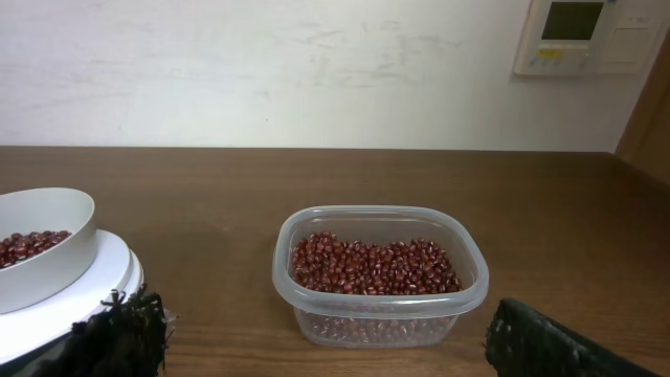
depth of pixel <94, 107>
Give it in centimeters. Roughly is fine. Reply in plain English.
The depth of pixel <94, 107> is 58 centimeters.

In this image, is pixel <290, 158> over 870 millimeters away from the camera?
No

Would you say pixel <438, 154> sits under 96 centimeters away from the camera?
Yes

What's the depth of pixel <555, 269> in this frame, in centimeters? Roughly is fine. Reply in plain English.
The estimated depth of pixel <555, 269> from the camera is 36 centimeters.

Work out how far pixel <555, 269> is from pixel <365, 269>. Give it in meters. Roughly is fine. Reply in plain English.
The direct distance between pixel <555, 269> and pixel <365, 269> works out to 0.22 meters.

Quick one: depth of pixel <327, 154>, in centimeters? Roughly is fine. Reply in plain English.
The camera is separated from pixel <327, 154> by 61 centimeters.

